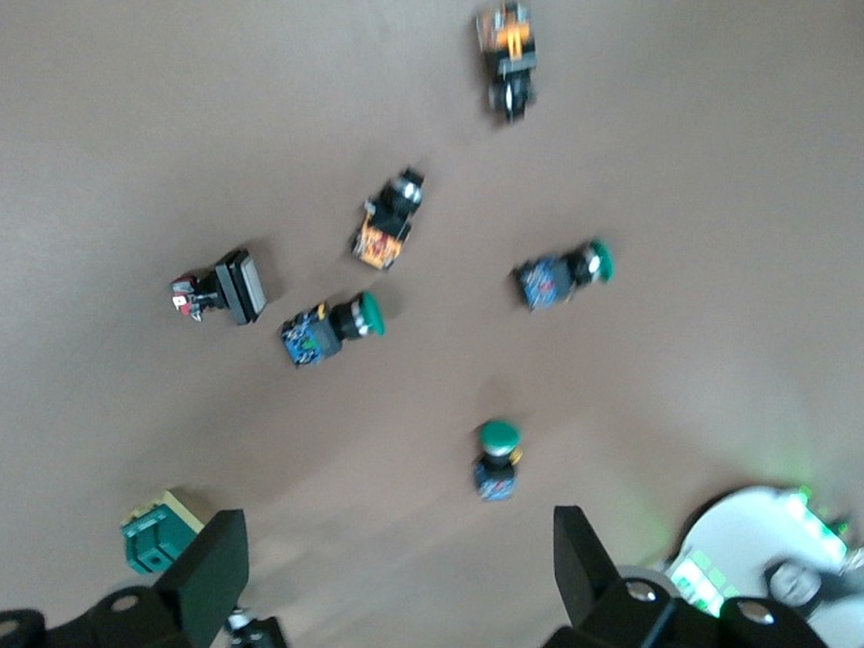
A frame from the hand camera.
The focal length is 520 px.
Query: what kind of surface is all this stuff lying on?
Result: a plain greyish-beige surface
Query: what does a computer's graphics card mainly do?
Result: renders images for the display
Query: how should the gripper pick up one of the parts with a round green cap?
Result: grip it gently around the sides of its body and avoid pressing on the cap.
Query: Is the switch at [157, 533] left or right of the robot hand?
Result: left
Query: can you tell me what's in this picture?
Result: several small parts that look like push buttons and switches are scattered on a plain surface, with dark gripper fingers and a white round device with green lights near the bottom.
